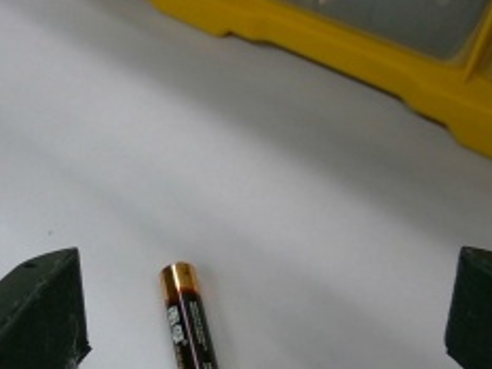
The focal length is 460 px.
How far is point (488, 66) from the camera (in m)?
0.18
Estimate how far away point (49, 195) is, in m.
0.22
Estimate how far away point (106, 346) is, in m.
0.17
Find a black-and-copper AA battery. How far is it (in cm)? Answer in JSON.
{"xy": [191, 329], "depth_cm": 16.3}
